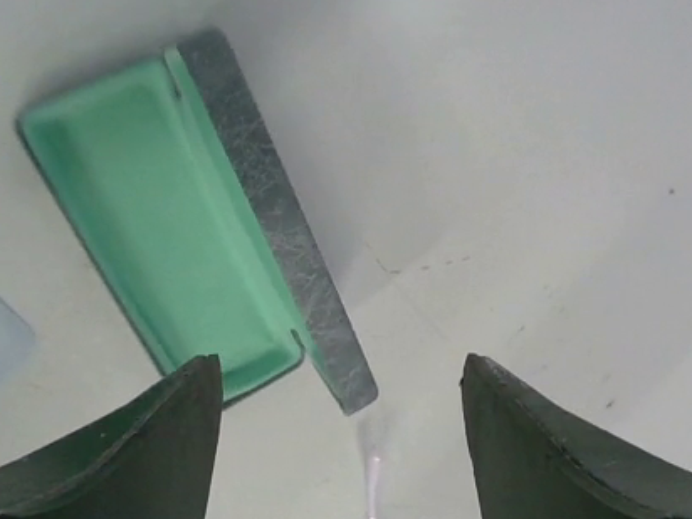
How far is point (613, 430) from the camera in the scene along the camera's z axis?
0.46 metres

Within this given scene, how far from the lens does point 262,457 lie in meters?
0.35

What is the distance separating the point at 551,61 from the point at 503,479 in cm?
30.8

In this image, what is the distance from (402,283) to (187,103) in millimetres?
148

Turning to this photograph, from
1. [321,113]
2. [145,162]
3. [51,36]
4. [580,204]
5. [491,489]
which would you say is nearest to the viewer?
[491,489]

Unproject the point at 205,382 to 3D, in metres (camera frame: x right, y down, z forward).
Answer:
(-0.028, 0.025, 0.132)

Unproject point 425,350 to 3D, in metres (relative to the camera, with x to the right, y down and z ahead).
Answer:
(0.046, 0.052, 0.376)

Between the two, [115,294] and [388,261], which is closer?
[115,294]

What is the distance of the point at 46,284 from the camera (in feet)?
0.95

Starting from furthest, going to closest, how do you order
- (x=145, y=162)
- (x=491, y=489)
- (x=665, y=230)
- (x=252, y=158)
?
(x=665, y=230)
(x=145, y=162)
(x=252, y=158)
(x=491, y=489)

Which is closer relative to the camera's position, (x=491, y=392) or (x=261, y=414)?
(x=491, y=392)

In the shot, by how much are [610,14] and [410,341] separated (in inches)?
8.47

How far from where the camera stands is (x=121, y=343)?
307 mm

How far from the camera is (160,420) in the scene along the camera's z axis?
3.98 inches

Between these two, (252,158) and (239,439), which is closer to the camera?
(252,158)

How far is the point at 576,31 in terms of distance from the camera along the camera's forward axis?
0.37 meters

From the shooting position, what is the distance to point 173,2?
0.28m

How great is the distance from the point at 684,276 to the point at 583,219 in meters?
0.11

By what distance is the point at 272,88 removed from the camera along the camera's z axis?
1.015 ft

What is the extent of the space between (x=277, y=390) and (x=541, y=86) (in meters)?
0.22

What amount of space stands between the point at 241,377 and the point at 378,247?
0.322 ft

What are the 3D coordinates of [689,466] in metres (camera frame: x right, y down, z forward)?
(0.268, 0.161, 0.501)

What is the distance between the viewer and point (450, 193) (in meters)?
0.36
